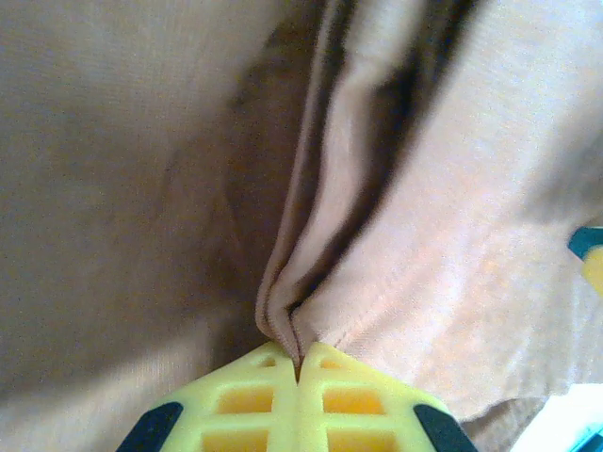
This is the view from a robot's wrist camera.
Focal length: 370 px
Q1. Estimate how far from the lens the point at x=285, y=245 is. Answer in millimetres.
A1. 100 mm.

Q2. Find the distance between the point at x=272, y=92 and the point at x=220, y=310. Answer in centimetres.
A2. 6.3 cm.

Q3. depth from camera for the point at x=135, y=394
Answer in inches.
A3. 4.0 in.

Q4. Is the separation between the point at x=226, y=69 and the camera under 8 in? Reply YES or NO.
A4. YES.

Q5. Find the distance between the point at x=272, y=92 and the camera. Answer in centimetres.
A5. 9.8 cm.

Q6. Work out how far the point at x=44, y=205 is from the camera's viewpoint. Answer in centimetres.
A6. 8.1 cm.

